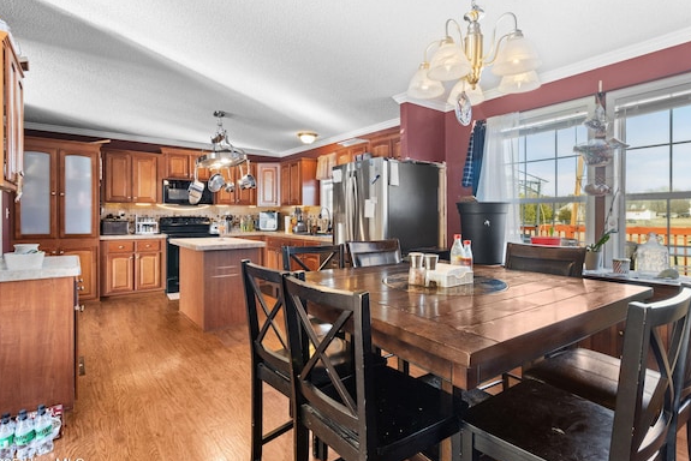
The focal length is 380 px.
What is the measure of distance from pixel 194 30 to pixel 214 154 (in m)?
1.45

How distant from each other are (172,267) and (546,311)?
213 inches

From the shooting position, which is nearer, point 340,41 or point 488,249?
point 340,41

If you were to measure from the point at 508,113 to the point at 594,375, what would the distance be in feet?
8.65

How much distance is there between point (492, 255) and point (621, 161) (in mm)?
1186

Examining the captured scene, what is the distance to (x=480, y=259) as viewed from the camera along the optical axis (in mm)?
3210

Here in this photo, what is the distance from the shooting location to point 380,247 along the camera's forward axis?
2612 millimetres

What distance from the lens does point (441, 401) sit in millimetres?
1180

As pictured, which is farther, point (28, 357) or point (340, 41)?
point (340, 41)

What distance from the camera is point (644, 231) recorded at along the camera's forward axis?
271cm

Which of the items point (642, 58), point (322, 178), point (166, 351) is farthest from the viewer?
point (322, 178)

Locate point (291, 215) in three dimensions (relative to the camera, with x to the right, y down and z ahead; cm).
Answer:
(-98, -28, 694)

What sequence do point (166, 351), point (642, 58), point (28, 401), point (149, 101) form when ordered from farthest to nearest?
1. point (149, 101)
2. point (166, 351)
3. point (642, 58)
4. point (28, 401)

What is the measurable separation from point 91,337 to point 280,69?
2.99 meters

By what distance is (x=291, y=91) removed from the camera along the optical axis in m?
3.71

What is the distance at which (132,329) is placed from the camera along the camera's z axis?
3840mm

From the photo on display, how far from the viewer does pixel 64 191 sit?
4.84 m

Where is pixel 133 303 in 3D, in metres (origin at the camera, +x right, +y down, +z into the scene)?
(-2.74, 0.94, 5.01)

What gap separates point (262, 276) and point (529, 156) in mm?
2930

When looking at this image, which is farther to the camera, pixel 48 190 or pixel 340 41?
pixel 48 190

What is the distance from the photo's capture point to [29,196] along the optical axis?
4.62m

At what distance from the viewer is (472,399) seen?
1.79 meters

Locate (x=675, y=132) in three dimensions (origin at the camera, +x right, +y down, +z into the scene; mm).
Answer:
(2306, -684, 2544)
